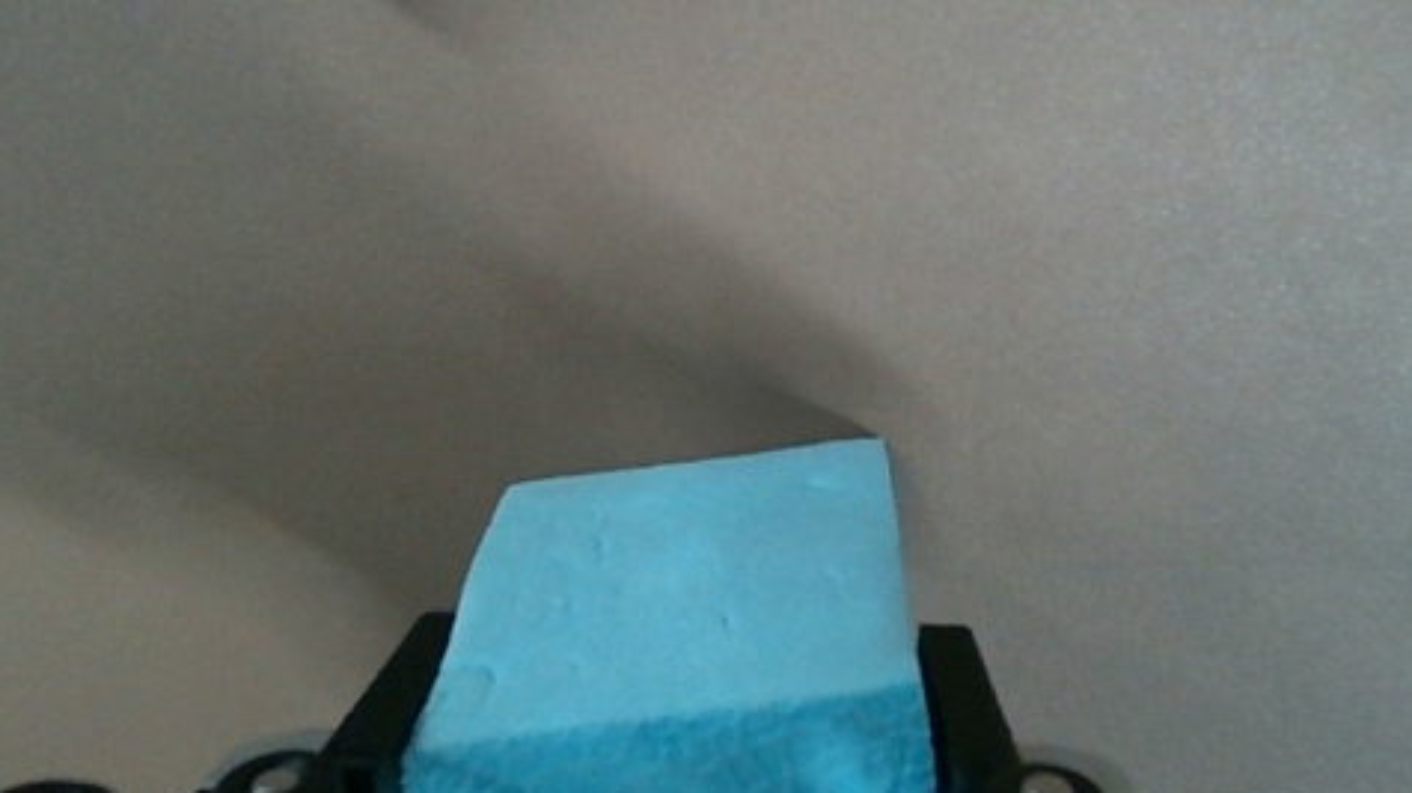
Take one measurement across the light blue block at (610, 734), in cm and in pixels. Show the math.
True size ≈ 5.4 cm
Edge pixels: (408, 757), (922, 700)
Size in the image = √((922 − 408)² + (757 − 700)²) = 517 px
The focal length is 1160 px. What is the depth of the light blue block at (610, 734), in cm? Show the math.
Depth = focal length × true size / size in the image = 1160 × 5.4 / 517 = 12.1 cm
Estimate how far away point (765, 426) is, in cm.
17.3
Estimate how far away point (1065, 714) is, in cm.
18.6
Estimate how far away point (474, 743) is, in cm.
11.9
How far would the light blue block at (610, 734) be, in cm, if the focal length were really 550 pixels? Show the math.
Depth = focal length × true size / size in the image = 550 × 5.4 / 517 = 5.7 cm
